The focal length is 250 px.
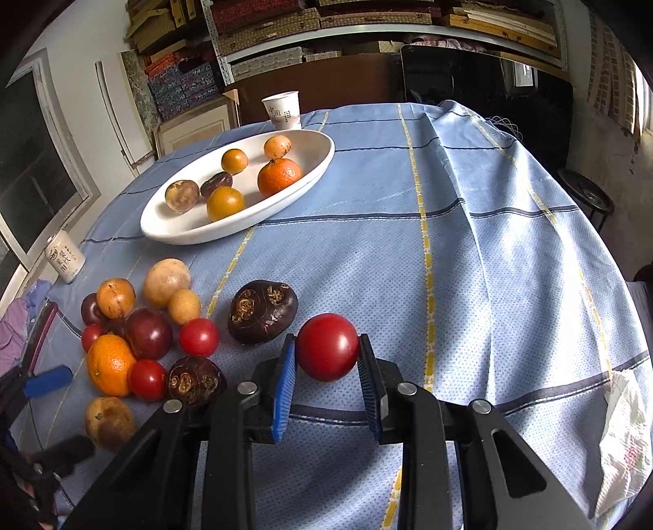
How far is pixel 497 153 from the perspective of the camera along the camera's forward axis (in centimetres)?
26.1

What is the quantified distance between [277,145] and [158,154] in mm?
1515

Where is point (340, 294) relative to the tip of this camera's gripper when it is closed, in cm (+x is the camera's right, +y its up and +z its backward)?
(0.7, 2.6, -3.9)

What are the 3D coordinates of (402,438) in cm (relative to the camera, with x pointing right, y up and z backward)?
(2.4, -5.2, -6.7)

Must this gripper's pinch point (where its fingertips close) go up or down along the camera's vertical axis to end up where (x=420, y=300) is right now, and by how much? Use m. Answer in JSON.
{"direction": "up", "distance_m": 0.022}

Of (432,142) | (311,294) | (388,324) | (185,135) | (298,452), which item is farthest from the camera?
(185,135)

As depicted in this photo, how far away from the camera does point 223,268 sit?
20.6 centimetres

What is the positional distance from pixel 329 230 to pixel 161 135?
166.1cm

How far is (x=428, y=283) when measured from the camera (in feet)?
0.52

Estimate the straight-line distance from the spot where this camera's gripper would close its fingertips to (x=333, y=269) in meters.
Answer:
0.07

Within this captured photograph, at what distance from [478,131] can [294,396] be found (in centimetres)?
45.9

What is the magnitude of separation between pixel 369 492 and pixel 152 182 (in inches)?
25.88

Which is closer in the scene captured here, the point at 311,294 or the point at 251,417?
the point at 251,417

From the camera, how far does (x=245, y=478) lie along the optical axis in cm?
4.4

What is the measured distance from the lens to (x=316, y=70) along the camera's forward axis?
0.92 metres

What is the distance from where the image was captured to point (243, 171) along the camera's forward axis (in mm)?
323

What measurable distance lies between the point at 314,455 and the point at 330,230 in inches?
6.69

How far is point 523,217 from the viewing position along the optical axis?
0.18 meters

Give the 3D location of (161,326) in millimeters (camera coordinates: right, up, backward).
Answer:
(-118, -35, -148)

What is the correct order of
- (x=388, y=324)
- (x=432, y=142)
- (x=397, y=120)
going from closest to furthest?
(x=388, y=324)
(x=432, y=142)
(x=397, y=120)

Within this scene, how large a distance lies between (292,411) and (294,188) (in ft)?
0.56

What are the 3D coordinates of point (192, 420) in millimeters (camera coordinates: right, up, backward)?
(-45, -48, -65)

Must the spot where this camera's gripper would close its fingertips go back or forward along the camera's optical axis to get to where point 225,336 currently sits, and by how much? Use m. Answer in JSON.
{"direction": "forward", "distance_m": 0.032}

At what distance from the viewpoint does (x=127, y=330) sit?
0.14 meters

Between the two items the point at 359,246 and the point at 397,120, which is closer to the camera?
the point at 359,246

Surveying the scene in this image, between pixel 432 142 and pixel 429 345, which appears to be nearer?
pixel 429 345

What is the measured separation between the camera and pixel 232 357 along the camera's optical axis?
150 millimetres
